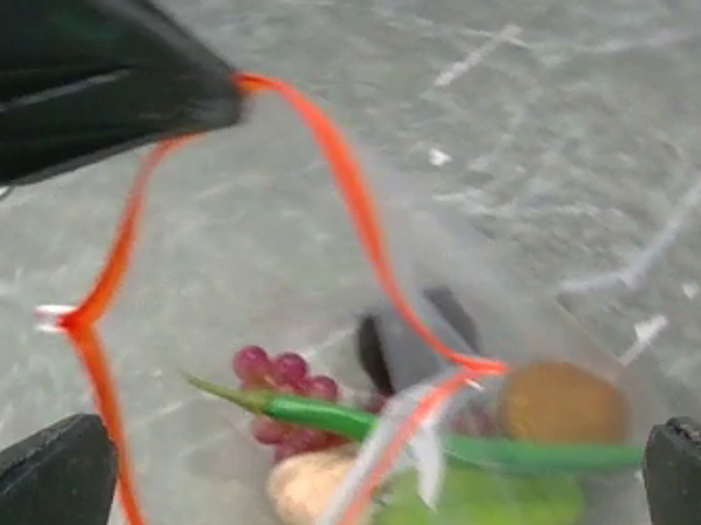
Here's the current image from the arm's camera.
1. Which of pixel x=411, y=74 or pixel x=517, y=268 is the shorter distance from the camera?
pixel x=517, y=268
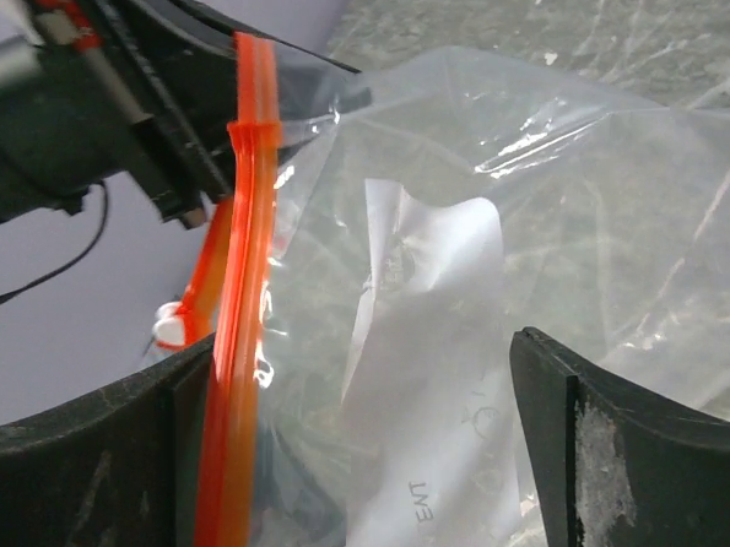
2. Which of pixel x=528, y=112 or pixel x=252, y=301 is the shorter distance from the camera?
pixel x=252, y=301
